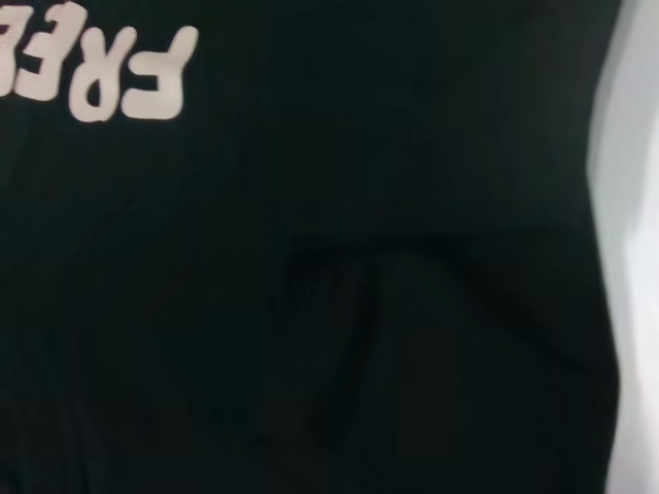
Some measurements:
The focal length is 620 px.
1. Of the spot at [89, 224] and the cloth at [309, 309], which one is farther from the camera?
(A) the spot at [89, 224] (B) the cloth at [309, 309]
A
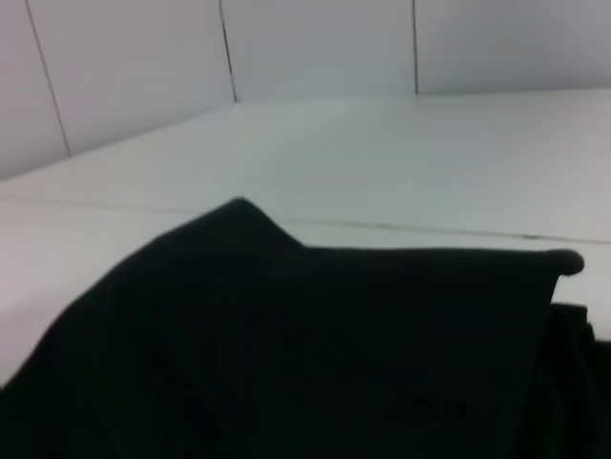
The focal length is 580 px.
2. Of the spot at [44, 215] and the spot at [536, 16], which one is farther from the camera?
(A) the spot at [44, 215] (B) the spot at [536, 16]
B
